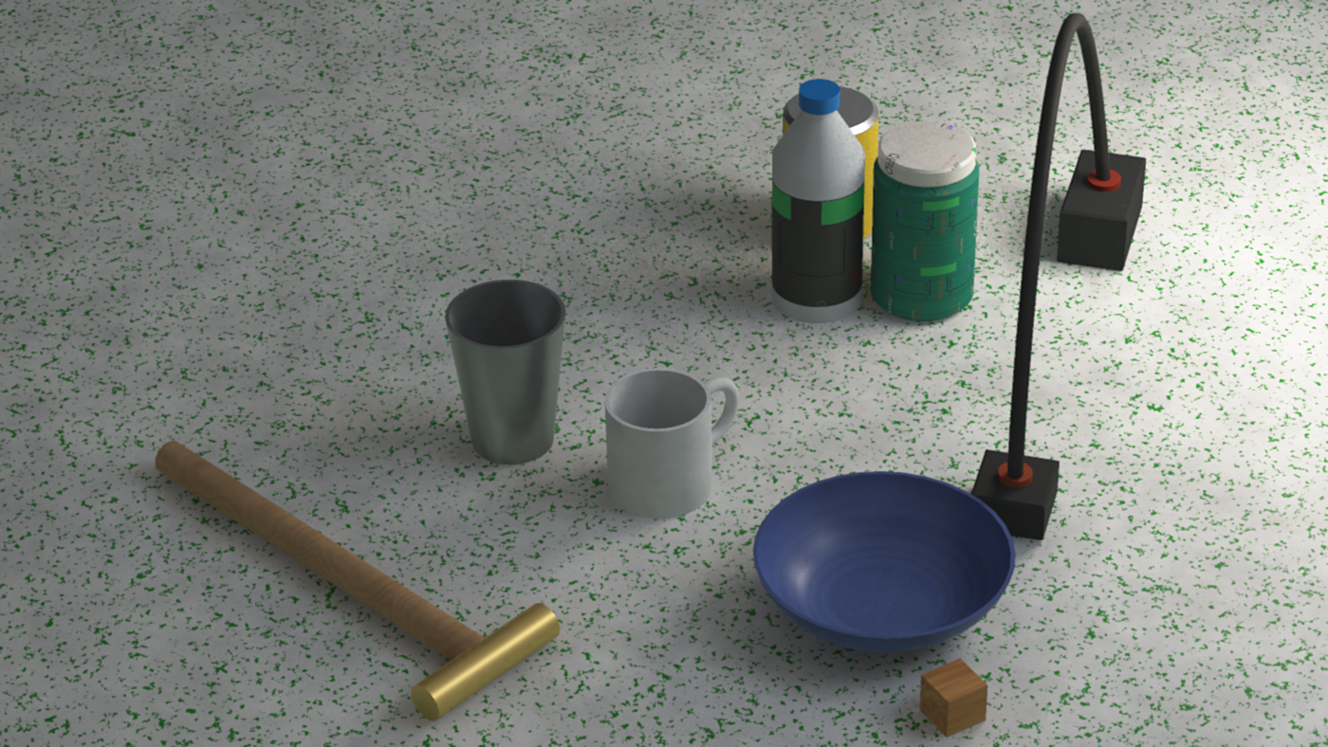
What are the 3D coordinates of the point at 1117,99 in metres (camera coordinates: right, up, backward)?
(0.382, 0.231, -2.620)

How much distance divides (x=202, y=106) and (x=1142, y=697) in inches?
40.60

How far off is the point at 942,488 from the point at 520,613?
12.00 inches

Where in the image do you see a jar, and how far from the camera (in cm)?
[924,221], 230.4 cm

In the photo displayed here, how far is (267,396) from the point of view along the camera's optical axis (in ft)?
7.559

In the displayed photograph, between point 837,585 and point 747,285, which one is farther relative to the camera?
point 747,285

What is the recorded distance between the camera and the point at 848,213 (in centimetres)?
231.6

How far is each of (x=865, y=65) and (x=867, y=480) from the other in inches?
24.71

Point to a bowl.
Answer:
[883,560]

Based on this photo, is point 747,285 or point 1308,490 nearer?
point 1308,490

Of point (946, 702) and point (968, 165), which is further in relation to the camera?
point (968, 165)

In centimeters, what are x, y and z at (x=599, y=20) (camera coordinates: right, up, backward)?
(-5.7, 31.1, -274.4)

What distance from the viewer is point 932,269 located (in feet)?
7.644

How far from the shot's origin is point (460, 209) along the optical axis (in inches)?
98.56

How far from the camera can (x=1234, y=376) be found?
2.301 m

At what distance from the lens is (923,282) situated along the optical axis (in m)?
2.336

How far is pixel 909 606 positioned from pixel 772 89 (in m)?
0.683

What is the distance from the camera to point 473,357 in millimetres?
2170

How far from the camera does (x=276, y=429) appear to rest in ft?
7.451
